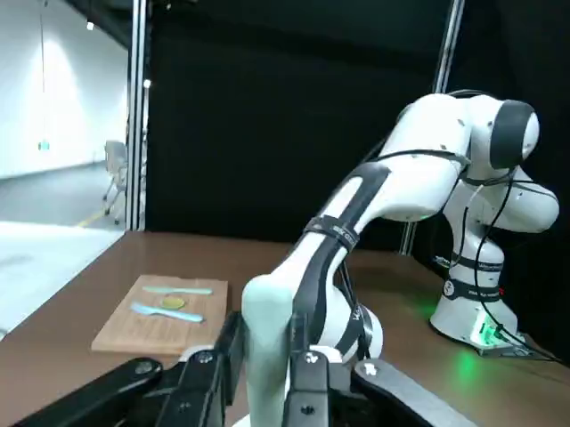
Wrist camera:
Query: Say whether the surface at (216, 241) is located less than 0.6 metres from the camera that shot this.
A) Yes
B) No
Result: B)
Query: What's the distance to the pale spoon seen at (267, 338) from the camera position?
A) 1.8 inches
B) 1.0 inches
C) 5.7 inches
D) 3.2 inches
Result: C)
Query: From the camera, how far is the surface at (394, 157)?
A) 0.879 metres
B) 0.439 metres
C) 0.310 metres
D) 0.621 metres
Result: B)
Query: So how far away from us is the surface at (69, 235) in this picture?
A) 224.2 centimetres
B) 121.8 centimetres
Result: B)
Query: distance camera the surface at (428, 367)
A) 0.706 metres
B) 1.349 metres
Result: A)
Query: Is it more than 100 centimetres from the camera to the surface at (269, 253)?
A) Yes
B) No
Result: A)
